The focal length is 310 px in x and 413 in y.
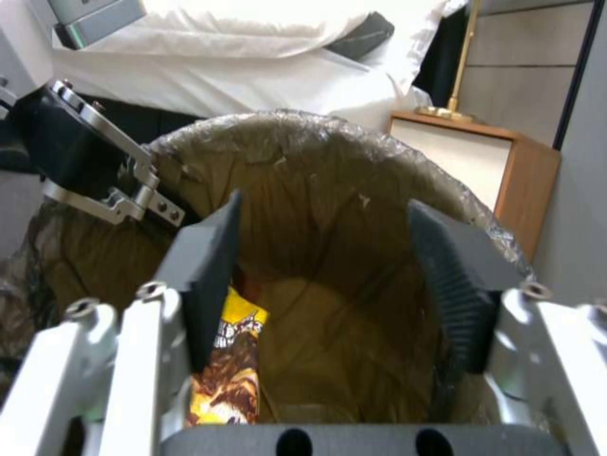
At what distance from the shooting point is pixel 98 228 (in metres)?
0.199

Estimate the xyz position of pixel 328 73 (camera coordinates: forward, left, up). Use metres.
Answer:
(0.872, -0.066, 0.328)

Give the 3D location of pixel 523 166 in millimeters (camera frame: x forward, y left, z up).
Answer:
(744, -533, 111)

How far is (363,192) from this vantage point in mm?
189

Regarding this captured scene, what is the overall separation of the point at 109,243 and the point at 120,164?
0.040 metres

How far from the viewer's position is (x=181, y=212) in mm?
223

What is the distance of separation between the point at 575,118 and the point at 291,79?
79.3 centimetres

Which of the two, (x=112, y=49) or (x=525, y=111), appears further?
(x=525, y=111)

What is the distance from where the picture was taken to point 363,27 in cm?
100.6

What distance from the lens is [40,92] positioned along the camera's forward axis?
0.598ft

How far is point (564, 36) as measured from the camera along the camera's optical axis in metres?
0.864

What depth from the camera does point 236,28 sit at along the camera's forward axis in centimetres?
68.1

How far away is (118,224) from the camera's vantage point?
8.09 inches

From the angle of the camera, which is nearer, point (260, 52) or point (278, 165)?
point (278, 165)

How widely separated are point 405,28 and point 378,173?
1072 mm

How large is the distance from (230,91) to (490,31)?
2.924ft

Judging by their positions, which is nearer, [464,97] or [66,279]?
[66,279]

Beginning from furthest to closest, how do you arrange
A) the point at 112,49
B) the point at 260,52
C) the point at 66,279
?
the point at 260,52
the point at 112,49
the point at 66,279

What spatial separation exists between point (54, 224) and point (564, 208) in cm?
112.9

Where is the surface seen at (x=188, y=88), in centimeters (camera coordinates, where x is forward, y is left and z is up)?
(68.8, 26.3, 23.3)

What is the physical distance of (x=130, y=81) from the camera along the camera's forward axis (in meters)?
0.627

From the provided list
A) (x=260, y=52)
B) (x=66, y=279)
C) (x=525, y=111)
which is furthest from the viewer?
(x=525, y=111)

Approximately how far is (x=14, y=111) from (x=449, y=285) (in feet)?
0.781
